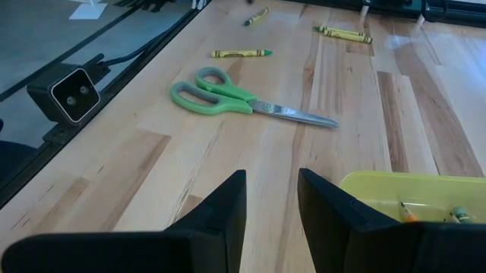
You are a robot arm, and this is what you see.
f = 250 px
Q: Of the yellow-green crayon at [266, 10] and the scissors at [230, 98], which do my fingertips lie closer to? Tell me briefly.
A: Closer one's the scissors.
